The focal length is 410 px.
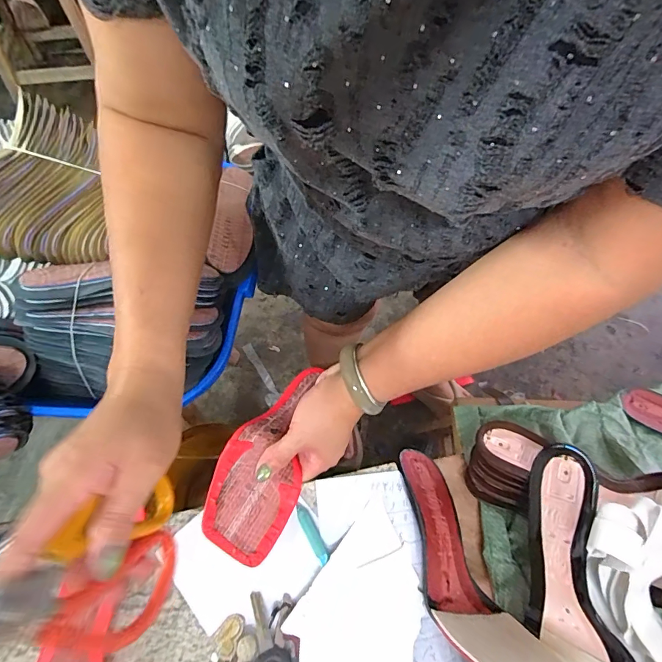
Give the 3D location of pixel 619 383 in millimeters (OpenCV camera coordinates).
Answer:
(913, 167, 1286)

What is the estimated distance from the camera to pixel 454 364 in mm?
324

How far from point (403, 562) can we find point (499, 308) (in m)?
0.244

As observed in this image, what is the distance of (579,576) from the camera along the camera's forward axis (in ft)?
1.086

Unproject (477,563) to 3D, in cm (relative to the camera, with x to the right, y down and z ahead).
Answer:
(15.5, 24.5, 42.8)

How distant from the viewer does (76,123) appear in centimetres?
58.1

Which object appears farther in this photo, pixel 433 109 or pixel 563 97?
pixel 433 109

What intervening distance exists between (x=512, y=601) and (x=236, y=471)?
297 millimetres

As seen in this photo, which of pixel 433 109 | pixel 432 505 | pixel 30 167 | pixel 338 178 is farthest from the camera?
pixel 30 167

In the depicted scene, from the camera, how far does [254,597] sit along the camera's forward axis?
0.358 metres

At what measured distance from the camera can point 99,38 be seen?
25.2 centimetres

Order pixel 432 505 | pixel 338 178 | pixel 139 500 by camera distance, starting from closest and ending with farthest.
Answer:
pixel 139 500, pixel 338 178, pixel 432 505

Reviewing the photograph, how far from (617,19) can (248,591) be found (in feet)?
1.426

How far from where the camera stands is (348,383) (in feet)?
1.198

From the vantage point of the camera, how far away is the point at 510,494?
1.313 feet

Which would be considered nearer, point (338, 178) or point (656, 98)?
point (656, 98)

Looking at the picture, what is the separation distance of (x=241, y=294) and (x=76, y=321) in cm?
23.7

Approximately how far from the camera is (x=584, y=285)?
25.8 centimetres

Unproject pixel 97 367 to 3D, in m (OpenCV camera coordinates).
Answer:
(-0.315, 0.049, 0.548)

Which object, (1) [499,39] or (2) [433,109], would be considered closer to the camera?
(1) [499,39]

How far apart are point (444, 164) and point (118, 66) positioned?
221 mm

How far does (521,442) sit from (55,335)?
0.556m

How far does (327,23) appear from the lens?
0.163 meters
